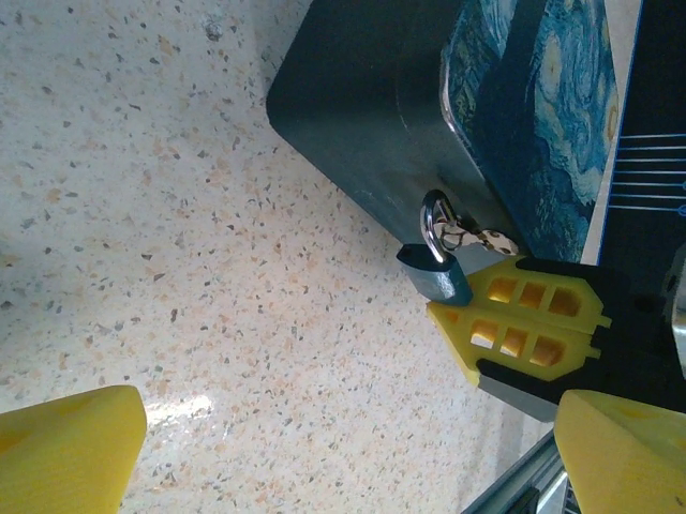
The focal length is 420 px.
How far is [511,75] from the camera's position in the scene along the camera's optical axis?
0.13 meters

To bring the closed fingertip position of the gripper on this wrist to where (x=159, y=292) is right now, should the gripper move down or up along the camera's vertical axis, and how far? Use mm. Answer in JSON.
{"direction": "up", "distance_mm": 23}

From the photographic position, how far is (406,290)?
0.24 metres

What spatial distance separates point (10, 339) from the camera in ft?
0.34

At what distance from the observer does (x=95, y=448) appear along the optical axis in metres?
0.08

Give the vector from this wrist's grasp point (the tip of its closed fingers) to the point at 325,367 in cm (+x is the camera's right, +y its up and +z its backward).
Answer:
(-1.0, -1.8, -10.3)

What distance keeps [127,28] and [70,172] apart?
0.143ft

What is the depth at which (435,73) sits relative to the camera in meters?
0.10

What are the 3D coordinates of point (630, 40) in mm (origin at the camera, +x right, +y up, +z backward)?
(406, 305, -582)

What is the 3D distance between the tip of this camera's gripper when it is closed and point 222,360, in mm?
76

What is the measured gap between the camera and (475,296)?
6.58 inches

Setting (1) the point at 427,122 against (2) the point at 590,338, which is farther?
(2) the point at 590,338

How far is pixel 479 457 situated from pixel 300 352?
0.27 meters

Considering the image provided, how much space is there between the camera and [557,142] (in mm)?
172

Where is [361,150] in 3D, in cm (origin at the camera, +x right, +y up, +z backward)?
(0.6, 3.6, -14.1)

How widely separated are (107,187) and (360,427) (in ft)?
0.57

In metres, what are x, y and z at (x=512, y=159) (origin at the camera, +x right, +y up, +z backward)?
(0.057, 0.032, -0.138)

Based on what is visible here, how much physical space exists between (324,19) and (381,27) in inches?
1.36

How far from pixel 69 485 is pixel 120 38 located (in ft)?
0.36

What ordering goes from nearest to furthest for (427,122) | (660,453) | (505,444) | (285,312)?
(660,453) < (427,122) < (285,312) < (505,444)

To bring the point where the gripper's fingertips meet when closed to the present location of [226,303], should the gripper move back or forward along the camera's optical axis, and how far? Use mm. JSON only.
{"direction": "forward", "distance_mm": 59}

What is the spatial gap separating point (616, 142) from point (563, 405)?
66.1cm

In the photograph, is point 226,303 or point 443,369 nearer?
point 226,303

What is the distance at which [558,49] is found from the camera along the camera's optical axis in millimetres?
157

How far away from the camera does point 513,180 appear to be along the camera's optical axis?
14.1 centimetres

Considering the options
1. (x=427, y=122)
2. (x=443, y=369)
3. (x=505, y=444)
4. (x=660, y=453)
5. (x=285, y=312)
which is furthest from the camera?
(x=505, y=444)
